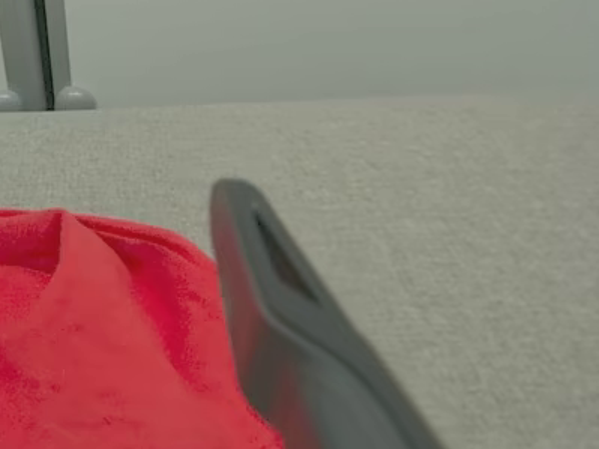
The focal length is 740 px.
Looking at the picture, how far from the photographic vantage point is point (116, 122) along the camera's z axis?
15.18 inches

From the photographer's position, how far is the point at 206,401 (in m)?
0.217

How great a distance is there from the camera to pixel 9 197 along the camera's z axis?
0.989 ft

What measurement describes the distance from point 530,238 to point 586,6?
45.6cm

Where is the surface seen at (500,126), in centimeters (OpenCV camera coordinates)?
(9.4, -4.9, 39.9)

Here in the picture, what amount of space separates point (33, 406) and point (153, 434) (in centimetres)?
3.5

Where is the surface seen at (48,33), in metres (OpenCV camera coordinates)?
(-0.223, -0.175, 0.632)

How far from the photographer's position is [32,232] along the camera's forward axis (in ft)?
0.784

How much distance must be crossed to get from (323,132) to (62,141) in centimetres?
13.1

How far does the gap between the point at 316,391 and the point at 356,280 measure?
204mm

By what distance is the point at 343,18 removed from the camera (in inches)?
26.36

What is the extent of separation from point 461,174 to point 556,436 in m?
0.143

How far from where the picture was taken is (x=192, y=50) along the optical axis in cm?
66.3

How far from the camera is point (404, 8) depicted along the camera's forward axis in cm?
67.4

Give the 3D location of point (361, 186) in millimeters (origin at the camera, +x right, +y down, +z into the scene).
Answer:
(25, -17, 337)

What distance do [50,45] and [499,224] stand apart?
46.9cm

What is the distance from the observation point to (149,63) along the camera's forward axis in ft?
2.180

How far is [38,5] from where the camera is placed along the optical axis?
62.6cm
